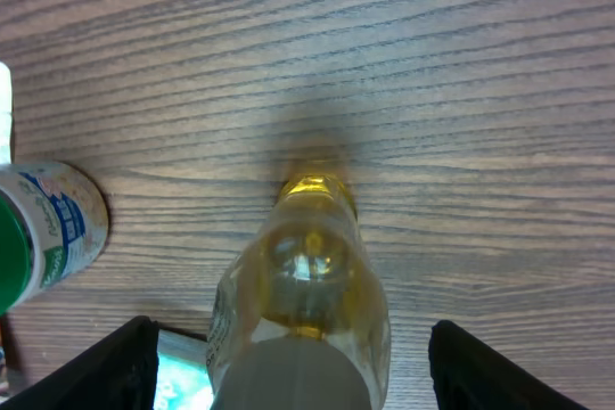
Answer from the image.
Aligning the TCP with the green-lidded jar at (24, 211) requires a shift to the left.
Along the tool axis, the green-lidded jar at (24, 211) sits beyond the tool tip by 2.7 in.
